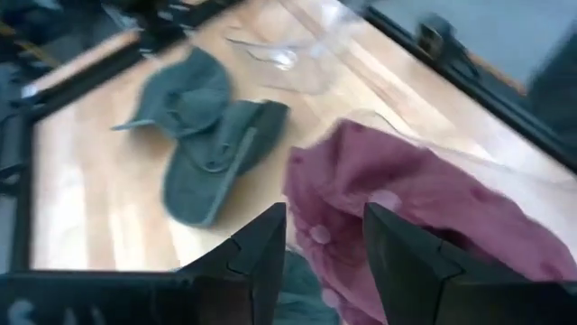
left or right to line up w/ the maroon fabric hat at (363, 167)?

From what I can see, right.

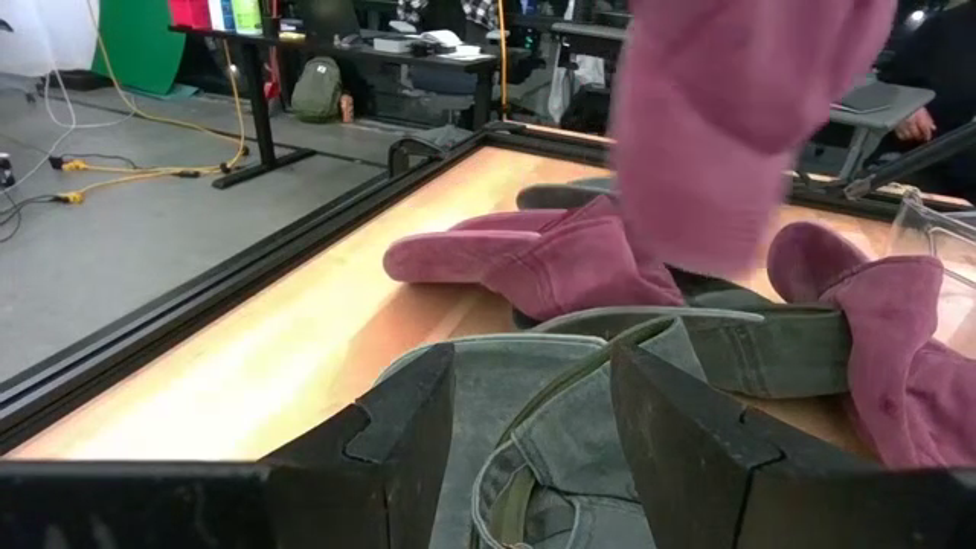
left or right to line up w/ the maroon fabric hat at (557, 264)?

From what I can see, right.

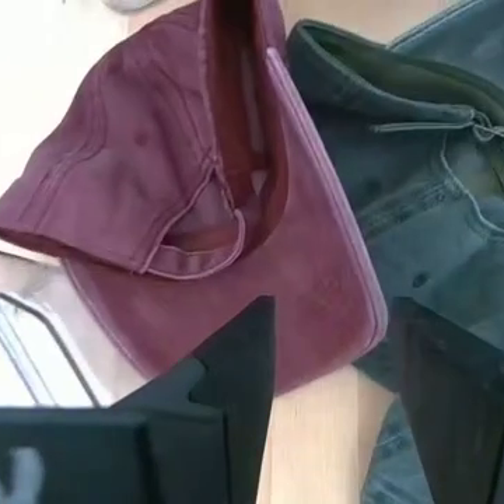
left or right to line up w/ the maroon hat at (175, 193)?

From what I can see, left.

